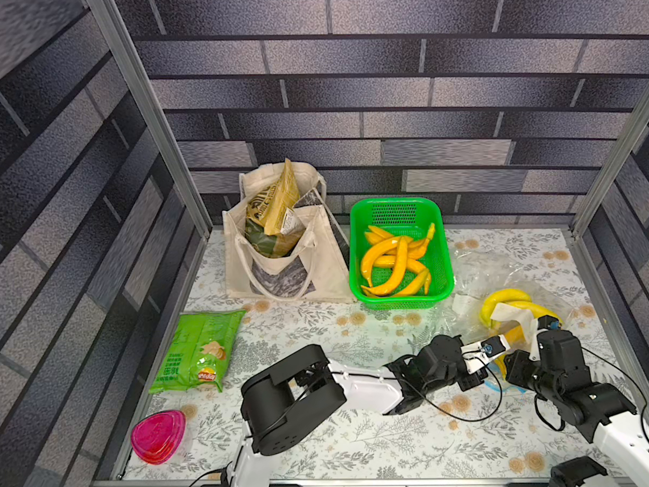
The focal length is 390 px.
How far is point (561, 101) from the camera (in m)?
0.965
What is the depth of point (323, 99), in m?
0.958
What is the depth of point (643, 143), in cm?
97.8
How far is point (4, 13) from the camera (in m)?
0.581
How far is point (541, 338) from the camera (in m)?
0.662
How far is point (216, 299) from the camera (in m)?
1.067
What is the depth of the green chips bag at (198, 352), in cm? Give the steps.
Edge pixels: (168, 343), (228, 360)
Actual size ≈ 14.5 cm
Apparent size = √((228 − 168)² + (360 − 343)²) = 62 px
Depth = focal length × actual size / apparent size = 390 × 14.5 / 62 = 91.2 cm
